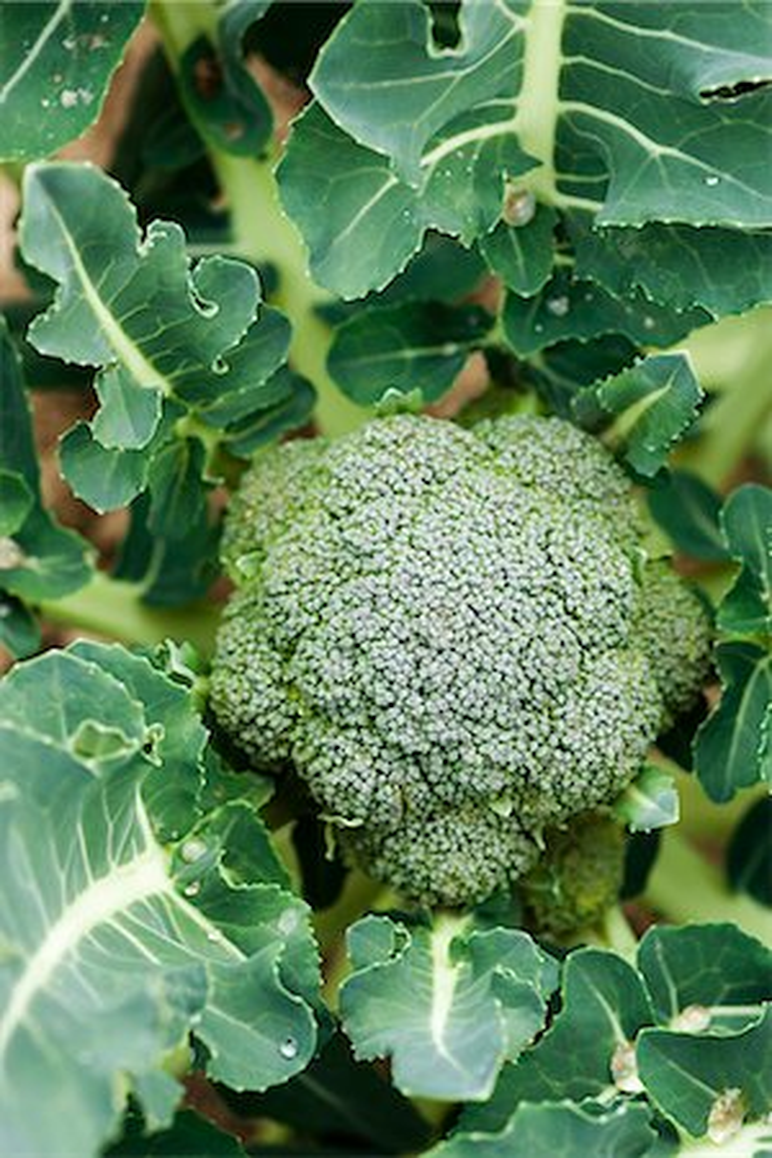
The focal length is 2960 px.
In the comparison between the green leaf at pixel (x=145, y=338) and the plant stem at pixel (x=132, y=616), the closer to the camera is the green leaf.
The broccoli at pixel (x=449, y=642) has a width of 145 mm.
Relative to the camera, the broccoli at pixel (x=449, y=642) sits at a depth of 861 mm.
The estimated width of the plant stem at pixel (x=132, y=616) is 20 mm.
